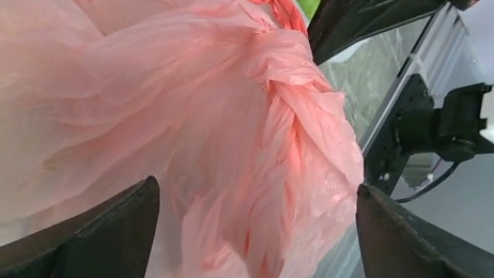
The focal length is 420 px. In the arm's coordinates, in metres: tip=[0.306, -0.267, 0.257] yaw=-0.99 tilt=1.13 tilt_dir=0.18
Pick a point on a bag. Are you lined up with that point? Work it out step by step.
Bag: at (180, 107)
Where the gripper would land if lowered straight down: (76, 185)
Offset right in the image ≈ 0.003 m
Offset up in the image ≈ 0.040 m
Image right, in the arm's axes = (cos(yaw), sin(yaw)) = (cos(-0.99), sin(-0.99)) = (0.549, -0.836)
Image up, in the arm's axes = (-sin(yaw), cos(yaw)) = (0.836, 0.549)
Move = offset right × image right + offset up × image up = 0.003 × (0.549, -0.836) + 0.040 × (0.836, 0.549) = (0.035, 0.019) m
New position = tip + move = (0.306, -0.267) + (0.035, 0.019) = (0.341, -0.248) m
Length of the move = √(0.035² + 0.019²) = 0.040 m
Lined up (within 0.02 m)? 0.040 ≥ 0.02, so no
